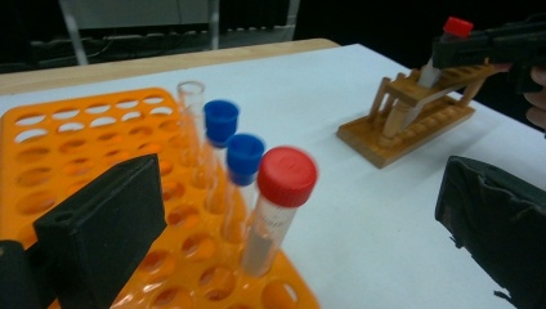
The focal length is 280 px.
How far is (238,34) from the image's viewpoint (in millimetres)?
2299

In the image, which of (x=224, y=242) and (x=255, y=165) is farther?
(x=224, y=242)

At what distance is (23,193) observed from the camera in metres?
0.157

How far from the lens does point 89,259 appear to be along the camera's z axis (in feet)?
0.185

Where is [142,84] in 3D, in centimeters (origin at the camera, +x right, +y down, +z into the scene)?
(-16.6, -9.0, 35.5)

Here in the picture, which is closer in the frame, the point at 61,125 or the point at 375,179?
the point at 61,125

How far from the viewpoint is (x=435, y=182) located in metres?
0.298

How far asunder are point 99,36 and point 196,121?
2083 mm

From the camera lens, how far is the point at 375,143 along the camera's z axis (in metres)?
0.308

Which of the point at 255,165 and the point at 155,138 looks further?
the point at 155,138

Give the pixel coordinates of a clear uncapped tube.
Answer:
[192, 116]

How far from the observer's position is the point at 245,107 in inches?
13.85

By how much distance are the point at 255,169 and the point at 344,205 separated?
161mm

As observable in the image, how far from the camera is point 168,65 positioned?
450mm

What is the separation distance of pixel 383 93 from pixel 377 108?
20 mm

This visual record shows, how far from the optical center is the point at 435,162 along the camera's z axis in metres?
0.325

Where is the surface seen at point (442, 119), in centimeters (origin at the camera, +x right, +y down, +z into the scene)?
(23.3, -4.9, 38.0)

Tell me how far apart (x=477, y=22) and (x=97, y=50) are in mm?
1898
